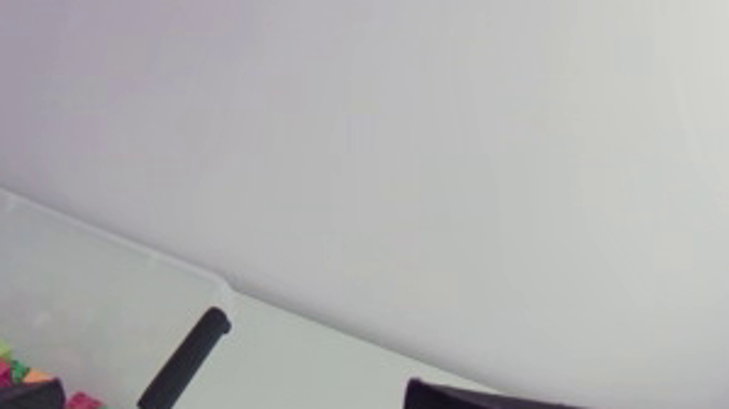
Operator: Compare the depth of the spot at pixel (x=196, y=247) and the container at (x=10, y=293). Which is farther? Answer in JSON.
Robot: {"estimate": "spot at pixel (x=196, y=247)"}
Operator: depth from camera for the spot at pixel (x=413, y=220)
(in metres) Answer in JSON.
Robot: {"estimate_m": 0.633}
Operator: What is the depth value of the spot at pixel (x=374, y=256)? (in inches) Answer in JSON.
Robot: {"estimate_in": 25.9}
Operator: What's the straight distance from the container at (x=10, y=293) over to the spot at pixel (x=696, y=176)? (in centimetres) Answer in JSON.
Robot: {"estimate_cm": 71.5}
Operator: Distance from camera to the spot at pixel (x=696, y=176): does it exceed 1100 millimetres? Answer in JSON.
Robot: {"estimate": false}
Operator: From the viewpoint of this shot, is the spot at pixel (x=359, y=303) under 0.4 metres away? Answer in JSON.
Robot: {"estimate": false}
